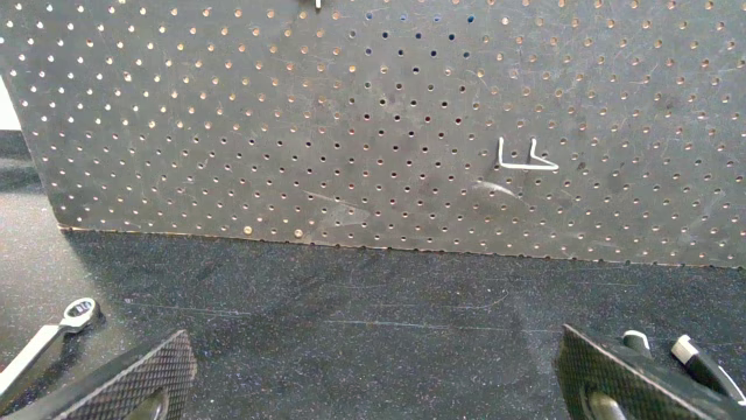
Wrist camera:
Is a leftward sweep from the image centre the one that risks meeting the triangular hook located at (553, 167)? No.
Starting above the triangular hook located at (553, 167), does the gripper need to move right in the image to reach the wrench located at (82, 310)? No.
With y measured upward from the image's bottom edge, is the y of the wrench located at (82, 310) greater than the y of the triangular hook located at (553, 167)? No.
